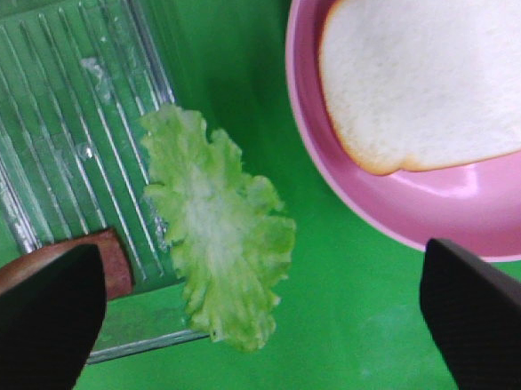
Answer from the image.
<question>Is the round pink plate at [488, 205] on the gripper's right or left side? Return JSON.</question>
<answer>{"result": "right"}</answer>
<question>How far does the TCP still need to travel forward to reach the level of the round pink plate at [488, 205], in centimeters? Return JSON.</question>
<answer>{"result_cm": 11.6}</answer>
